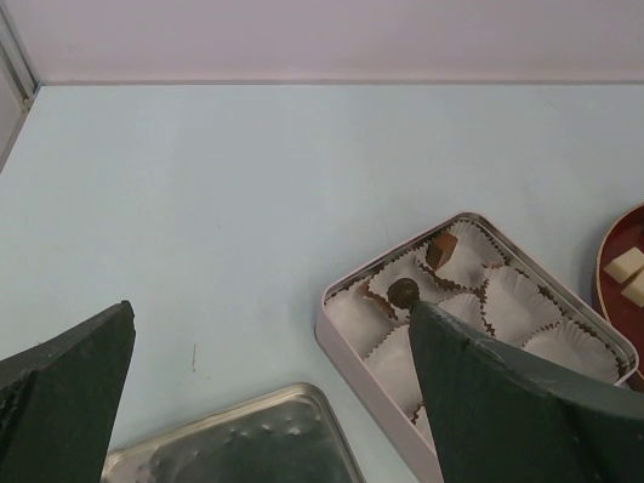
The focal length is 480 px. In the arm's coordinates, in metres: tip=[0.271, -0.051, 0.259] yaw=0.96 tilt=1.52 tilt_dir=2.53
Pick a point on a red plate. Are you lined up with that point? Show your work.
Red plate: pixel (637, 322)
Where the gripper would land if it went straight down: (277, 482)
Offset right in the picture: about 0.322 m
Offset up in the picture: about 0.129 m
Picture right, in the arm's axes = (cos(yaw), sin(yaw)) = (cos(0.96), sin(0.96)) = (0.574, 0.819)
Picture up, in the arm's axes = (-sin(yaw), cos(yaw)) = (-0.819, 0.574)
Move = offset right * picture right + offset up * picture up = 0.322 * (0.574, 0.819) + 0.129 * (-0.819, 0.574) = (0.079, 0.338) m
Goal = tip + move = (0.271, -0.051) + (0.079, 0.338) = (0.350, 0.287) m
Distance to move = sqrt(0.079^2 + 0.338^2) = 0.347 m
Lined up (within 0.02 m)? 0.347 >= 0.02, so no
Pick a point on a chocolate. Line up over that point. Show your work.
Chocolate: pixel (405, 291)
Where the gripper would land if it went straight down: (277, 482)
Offset right in the picture: about 0.114 m
Offset up in the picture: about 0.152 m
Picture right, in the arm's axes = (cos(yaw), sin(yaw)) = (cos(0.96), sin(0.96)) = (0.574, 0.819)
Picture up, in the arm's axes = (-sin(yaw), cos(yaw)) = (-0.819, 0.574)
Move = offset right * picture right + offset up * picture up = 0.114 * (0.574, 0.819) + 0.152 * (-0.819, 0.574) = (-0.059, 0.181) m
Goal = tip + move = (0.271, -0.051) + (-0.059, 0.181) = (0.212, 0.130) m
Distance to move = sqrt((-0.059)^2 + 0.181^2) = 0.190 m
Lined up to begin with (within 0.02 m)? 0.190 >= 0.02, so no
